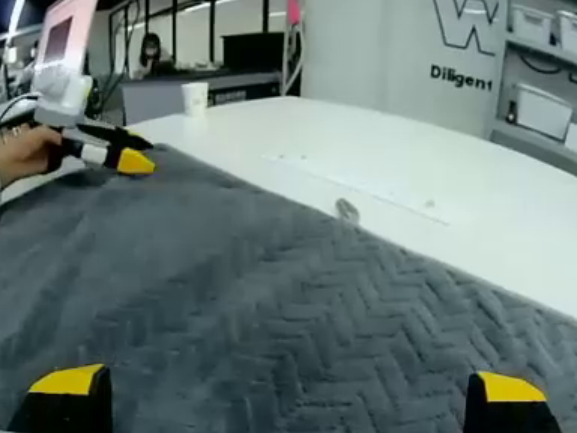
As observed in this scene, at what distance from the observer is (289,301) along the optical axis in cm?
20.7

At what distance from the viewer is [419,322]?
19.0 centimetres

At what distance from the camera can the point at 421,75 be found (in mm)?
2254

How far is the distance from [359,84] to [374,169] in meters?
2.385

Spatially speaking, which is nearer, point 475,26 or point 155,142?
point 155,142

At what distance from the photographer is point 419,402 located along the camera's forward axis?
0.138 meters

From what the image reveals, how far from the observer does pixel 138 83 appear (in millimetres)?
2400

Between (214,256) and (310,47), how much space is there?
2824mm

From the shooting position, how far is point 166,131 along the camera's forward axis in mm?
642

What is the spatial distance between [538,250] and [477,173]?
0.801 feet

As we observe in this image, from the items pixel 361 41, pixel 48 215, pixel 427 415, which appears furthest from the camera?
pixel 361 41

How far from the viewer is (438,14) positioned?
76.83 inches

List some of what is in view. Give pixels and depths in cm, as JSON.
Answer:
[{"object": "bench", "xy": [502, 202], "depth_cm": 39.0}]

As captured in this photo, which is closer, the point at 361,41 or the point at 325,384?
the point at 325,384

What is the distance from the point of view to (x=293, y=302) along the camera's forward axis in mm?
205

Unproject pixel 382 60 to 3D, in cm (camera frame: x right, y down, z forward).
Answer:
(78.7, -130.2, 235.9)

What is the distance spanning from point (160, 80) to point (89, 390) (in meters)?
2.682

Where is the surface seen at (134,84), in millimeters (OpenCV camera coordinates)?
(-1358, -1191, 2436)
